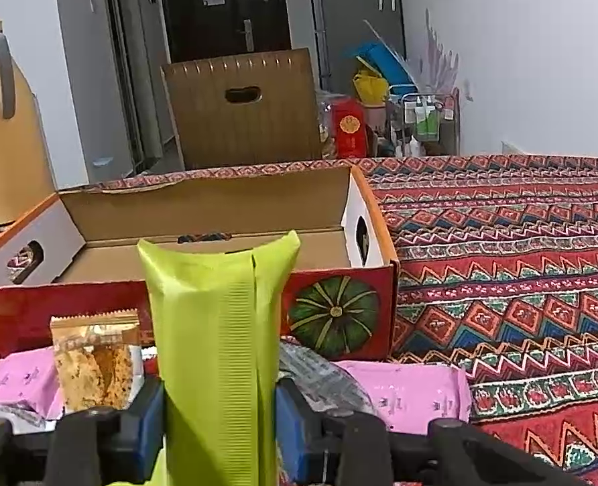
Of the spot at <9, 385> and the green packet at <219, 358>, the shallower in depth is the green packet at <219, 358>.
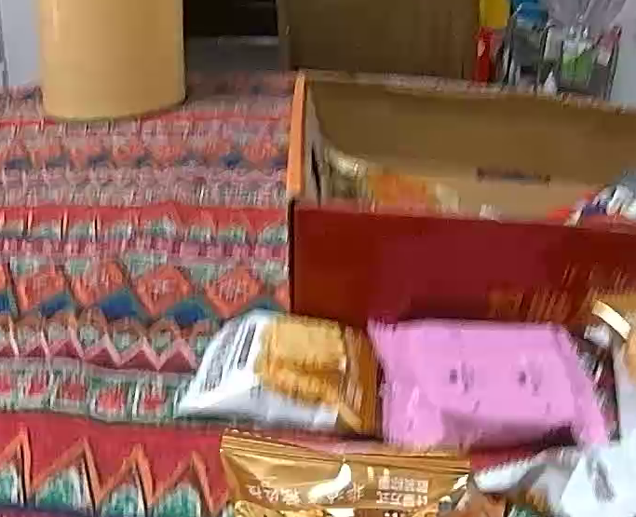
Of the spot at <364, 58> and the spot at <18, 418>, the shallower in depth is the spot at <18, 418>.
